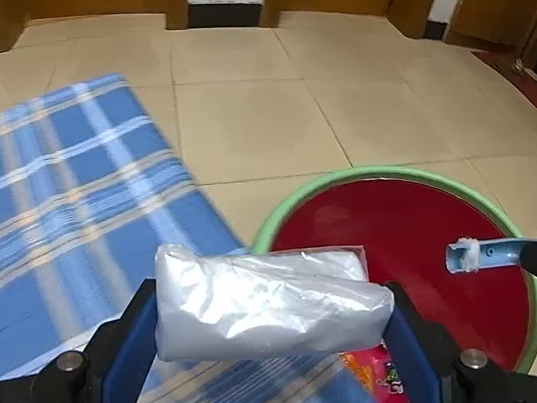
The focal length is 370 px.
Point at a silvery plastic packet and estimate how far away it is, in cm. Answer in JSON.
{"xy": [262, 303], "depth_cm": 10.5}
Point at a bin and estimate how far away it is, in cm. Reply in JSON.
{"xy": [532, 292], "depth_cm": 24.8}
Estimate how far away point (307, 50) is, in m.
1.595
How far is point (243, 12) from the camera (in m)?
1.611
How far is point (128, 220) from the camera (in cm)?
23.3
